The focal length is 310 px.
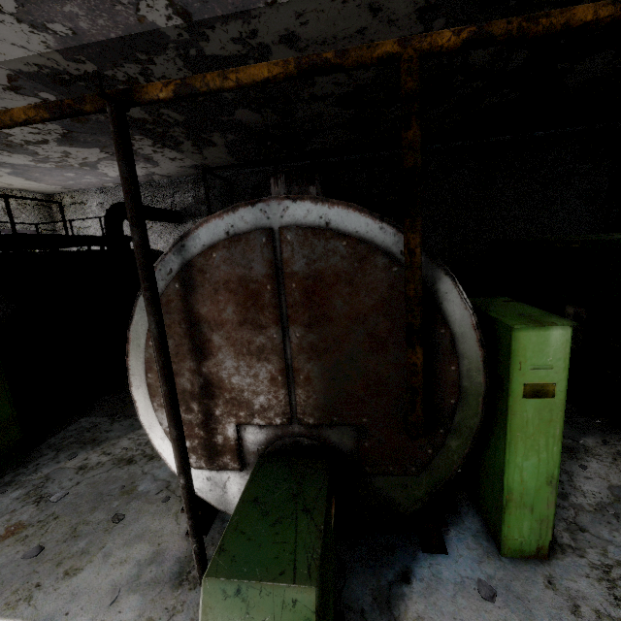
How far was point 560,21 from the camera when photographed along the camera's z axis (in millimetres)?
1874

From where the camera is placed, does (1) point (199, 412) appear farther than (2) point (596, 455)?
No

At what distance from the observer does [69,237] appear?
724cm

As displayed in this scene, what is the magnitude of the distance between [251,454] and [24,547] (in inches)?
124

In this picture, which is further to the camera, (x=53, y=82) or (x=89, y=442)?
(x=53, y=82)

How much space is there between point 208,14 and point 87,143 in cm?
703

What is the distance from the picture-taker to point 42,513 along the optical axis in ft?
14.0

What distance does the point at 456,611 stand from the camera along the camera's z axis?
109 inches

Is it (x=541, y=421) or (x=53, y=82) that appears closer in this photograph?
(x=541, y=421)

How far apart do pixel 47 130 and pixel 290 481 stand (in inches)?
432

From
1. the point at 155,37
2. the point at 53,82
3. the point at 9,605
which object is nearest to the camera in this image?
the point at 9,605

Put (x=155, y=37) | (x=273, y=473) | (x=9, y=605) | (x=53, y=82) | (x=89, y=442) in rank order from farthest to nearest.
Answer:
(x=53, y=82), (x=89, y=442), (x=155, y=37), (x=9, y=605), (x=273, y=473)

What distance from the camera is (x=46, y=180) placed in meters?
13.2

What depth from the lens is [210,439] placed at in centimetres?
333

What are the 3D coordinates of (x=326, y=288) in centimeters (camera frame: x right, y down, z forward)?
(14, -20, 281)

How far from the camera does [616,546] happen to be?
126 inches

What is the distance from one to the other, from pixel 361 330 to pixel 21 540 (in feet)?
16.3

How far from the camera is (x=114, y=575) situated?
333 cm

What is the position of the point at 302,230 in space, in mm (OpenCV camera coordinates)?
(-72, -703, 2729)

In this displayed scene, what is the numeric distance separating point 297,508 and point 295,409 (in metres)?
0.93

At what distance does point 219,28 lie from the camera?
5125 millimetres

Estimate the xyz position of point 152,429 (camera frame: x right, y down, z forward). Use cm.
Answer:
(-176, 132, 346)

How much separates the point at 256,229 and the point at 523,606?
413 centimetres
